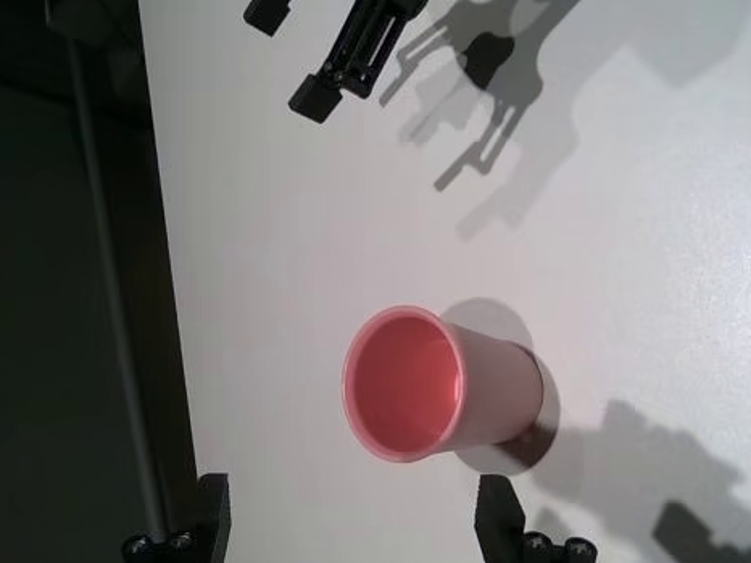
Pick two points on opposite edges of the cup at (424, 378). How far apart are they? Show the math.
Real span ≈ 9.9 cm
Edges: (343, 396), (533, 356)
Span in the image = sqrt((533 - 343)^2 + (396 - 356)^2) = 194 px
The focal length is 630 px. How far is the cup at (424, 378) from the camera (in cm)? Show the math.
Distance from the camera = focal length * real span / span in the image = 630 * 9.9 / 194 = 32.1 cm
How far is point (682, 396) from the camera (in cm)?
27.0
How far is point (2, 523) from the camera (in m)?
0.841
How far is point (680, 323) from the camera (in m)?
0.274
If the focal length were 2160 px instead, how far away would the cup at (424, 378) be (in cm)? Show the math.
Distance from the camera = focal length * real span / span in the image = 2160 * 9.9 / 194 = 110.2 cm
